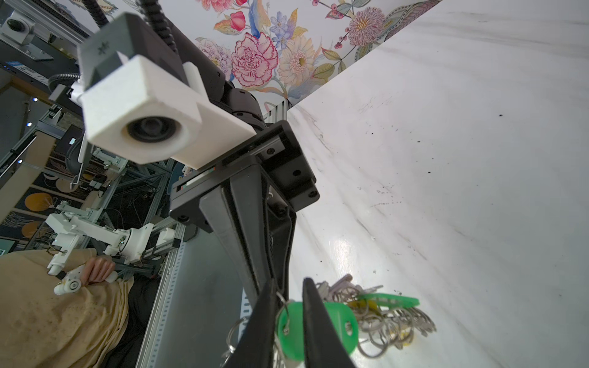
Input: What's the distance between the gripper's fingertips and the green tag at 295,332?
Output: 1.0 inches.
